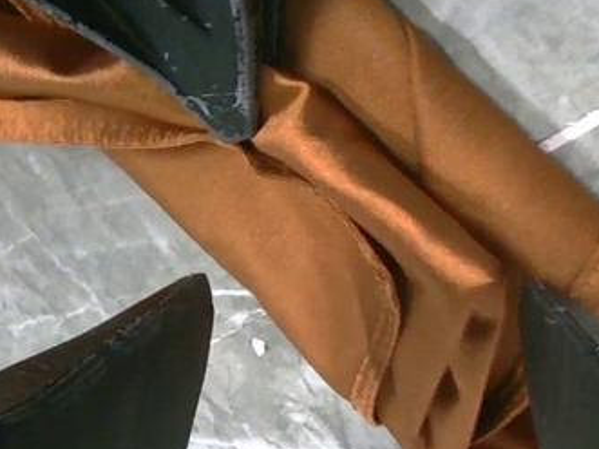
In this image, is the point at (523, 143) over 2.7 inches away from the camera?
yep
Kindly provide the distance between the point at (82, 274) and the point at (447, 105). [inches] Number only.
6.2
Guess how far the point at (581, 386) is from the lens. [inches] Number only.
3.9
I'd like the distance from the camera to the point at (518, 404). [inches] Number only.
6.6
What's the camera depth reading for the point at (532, 49), in inches? Number only.
6.5
